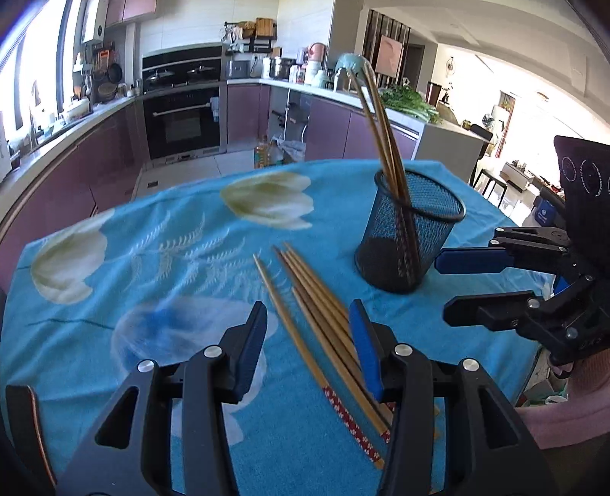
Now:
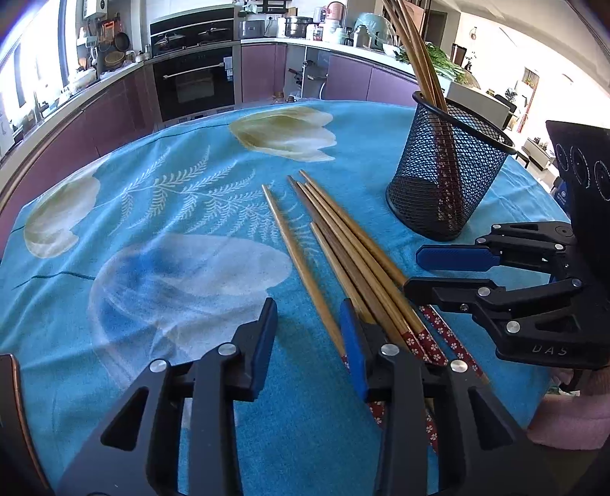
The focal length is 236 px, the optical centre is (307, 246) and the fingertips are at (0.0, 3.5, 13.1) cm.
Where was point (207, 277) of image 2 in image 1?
[214, 332]
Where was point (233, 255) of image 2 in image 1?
[232, 315]
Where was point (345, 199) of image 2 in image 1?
[319, 265]
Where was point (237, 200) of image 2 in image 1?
[232, 267]
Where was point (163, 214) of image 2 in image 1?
[171, 277]
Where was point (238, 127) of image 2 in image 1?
[229, 195]
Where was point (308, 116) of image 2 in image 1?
[289, 181]
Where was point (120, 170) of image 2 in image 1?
[125, 229]
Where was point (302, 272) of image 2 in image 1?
[288, 325]
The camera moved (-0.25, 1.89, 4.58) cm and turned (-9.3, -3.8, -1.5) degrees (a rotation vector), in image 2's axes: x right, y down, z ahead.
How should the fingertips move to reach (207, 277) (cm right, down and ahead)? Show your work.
Match in image 1: (214, 332)
Lens distortion: too large to triangulate
Depth ≈ 13.4 cm
Right of the camera ≈ -6.1 cm
Down from the camera ≈ 1.9 cm
Offset = (right, down, depth) − fingertips = (-6.1, 1.9, 13.4) − (0.0, 3.5, 13.1) = (-6.1, -1.6, 0.3) cm
Between the fingers? no
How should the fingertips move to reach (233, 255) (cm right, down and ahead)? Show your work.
Match in image 1: (232, 315)
Lens distortion: too large to triangulate
Depth ≈ 14.6 cm
Right of the camera ≈ -4.8 cm
Down from the camera ≈ 0.6 cm
Offset = (right, down, depth) − fingertips = (-4.8, 0.6, 14.6) − (0.0, 3.5, 13.1) = (-4.8, -2.9, 1.5) cm
Between the fingers? no
